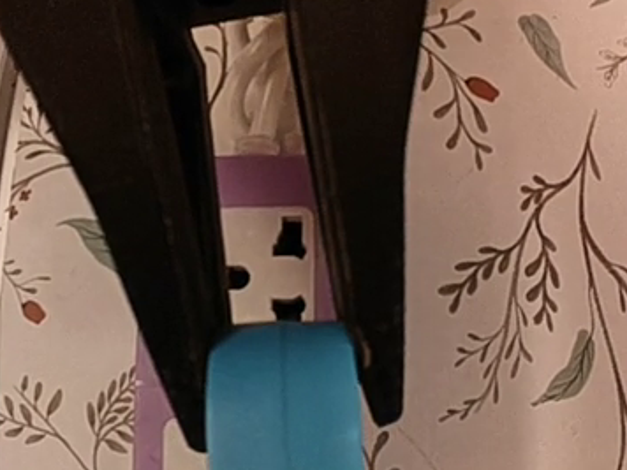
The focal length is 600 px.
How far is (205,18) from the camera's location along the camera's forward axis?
113 millimetres

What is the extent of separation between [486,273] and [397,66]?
118 mm

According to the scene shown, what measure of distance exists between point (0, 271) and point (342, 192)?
146 mm

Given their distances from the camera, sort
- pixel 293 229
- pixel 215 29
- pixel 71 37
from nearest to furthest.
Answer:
1. pixel 71 37
2. pixel 293 229
3. pixel 215 29

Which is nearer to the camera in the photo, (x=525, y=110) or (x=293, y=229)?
(x=293, y=229)

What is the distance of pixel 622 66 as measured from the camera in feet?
0.625

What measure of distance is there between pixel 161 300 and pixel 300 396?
20 millimetres

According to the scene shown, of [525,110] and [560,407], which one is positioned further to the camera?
[525,110]

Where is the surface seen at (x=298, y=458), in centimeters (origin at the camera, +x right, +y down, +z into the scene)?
(-0.1, 2.3, 6.0)

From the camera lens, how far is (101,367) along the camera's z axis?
160mm

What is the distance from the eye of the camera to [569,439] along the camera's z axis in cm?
15.3

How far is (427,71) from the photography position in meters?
0.188

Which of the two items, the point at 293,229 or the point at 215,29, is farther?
the point at 215,29

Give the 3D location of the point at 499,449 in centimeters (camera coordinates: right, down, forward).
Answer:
(5.2, 5.8, 15.3)

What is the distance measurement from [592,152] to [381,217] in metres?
0.142

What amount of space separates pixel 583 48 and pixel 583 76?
13mm

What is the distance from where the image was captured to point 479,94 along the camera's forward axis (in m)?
0.186

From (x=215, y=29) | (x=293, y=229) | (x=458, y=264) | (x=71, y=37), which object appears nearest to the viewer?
(x=71, y=37)

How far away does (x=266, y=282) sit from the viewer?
13.7 cm

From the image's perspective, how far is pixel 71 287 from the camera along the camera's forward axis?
0.167 m

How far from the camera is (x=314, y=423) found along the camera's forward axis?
6.2cm

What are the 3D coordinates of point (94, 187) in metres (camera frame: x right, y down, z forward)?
(-0.024, -0.006, 0.063)
